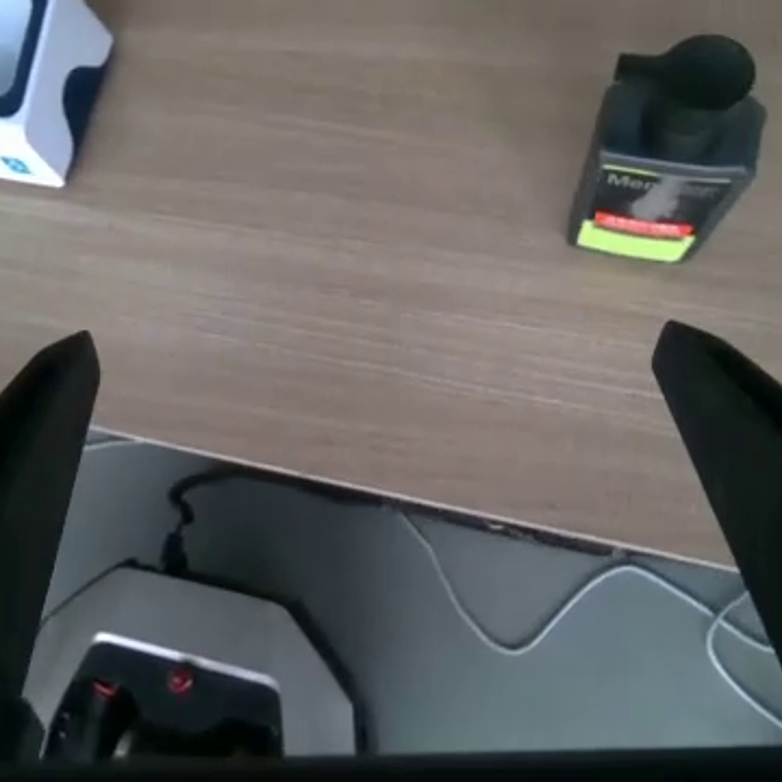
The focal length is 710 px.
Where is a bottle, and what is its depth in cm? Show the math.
Pixel: (676, 137)
Edges: (595, 126), (754, 171)
Span in pixels = sqrt((754 - 595)^2 + (171 - 126)^2) = 165 px
Real span ≈ 6.1 cm
Depth = focal length * real span / span in pixels = 710 * 6.1 / 165 = 26.2 cm
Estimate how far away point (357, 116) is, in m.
0.423
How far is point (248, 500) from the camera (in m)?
1.137
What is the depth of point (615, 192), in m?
0.302
